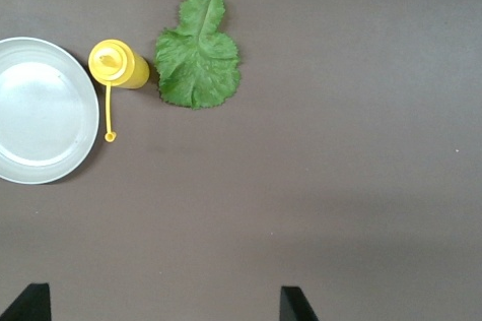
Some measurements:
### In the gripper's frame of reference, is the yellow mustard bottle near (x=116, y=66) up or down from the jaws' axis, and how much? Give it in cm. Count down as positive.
-11.8

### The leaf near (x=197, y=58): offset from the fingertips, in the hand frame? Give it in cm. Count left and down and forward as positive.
(-1.8, -14.2, +38.4)

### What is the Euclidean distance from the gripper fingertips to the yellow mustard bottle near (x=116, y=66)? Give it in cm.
28.1

